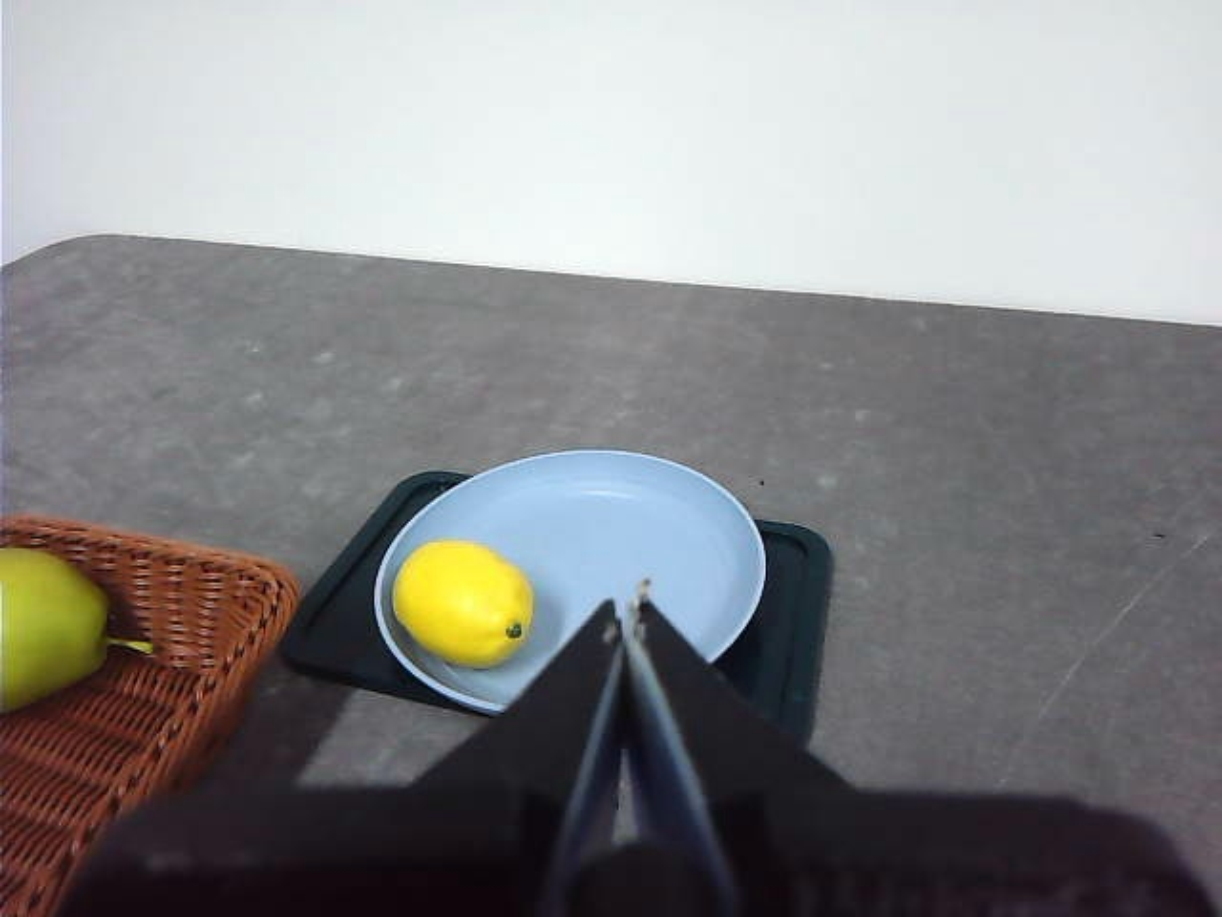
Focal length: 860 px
Prompt: distance from camera to the wicker basket at (x=90, y=778)? Tell me briefly.
Response: Maybe 14.8 inches.

Prompt: For my lab report, what is the width of the lemon at (x=464, y=600)? Tell me briefly.
Response: I'd put it at 2.7 inches.

Prompt: The light blue plate at (x=592, y=524) or the lemon at (x=464, y=600): which one is nearer the camera? Tell me briefly.
Response: Closer: the lemon

Prompt: Estimate the distance from the camera to the black tray at (x=333, y=640). Tell me briefly.
Response: 17.3 inches from the camera.

